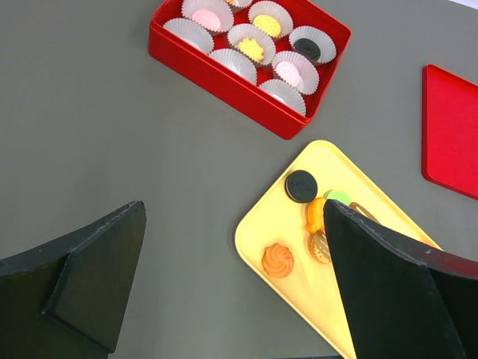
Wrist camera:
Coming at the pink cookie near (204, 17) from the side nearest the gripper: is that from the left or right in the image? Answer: right
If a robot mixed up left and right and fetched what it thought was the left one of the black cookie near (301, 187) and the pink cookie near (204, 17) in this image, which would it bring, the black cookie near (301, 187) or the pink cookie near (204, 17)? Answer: the black cookie
